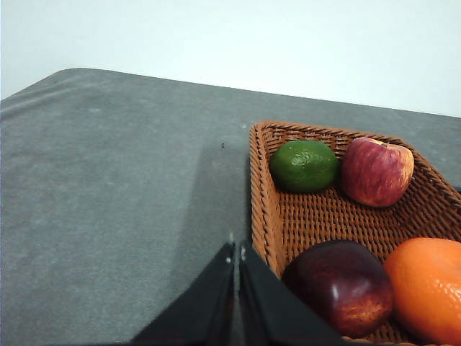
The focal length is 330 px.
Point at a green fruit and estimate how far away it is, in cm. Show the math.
Location: (305, 164)
Edges: (303, 140), (303, 191)
Size in pixels = 191 - 140 = 51 px
Physical size ~ 5.6 cm
Distance = focal length * physical size / size in pixels = 330 * 5.6 / 51 = 36.2 cm
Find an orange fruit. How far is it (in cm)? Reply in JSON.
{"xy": [426, 287], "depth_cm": 20.6}
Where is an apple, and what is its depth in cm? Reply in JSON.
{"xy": [375, 171], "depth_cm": 32.9}
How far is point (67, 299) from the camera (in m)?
0.232
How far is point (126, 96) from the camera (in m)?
0.597
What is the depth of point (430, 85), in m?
0.721
